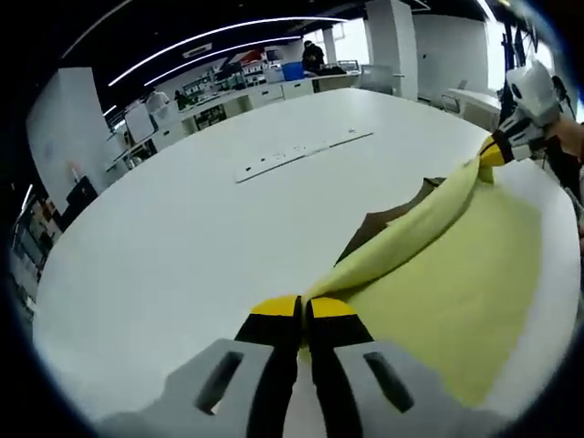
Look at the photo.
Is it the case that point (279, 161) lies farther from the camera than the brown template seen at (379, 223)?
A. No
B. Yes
B.
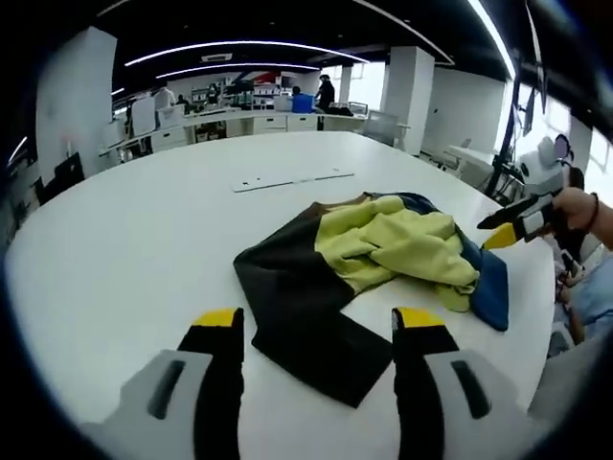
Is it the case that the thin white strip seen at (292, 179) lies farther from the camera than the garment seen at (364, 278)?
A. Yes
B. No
A.
